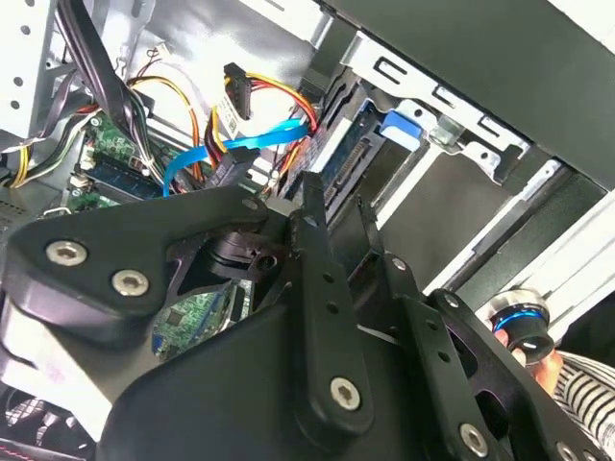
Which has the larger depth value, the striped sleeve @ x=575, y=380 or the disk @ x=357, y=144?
The striped sleeve.

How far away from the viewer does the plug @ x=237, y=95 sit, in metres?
0.183 metres.

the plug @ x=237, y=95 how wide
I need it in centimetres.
1.2 centimetres.

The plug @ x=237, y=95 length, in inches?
0.9 inches.

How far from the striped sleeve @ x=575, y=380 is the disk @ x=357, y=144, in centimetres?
73.5 centimetres.

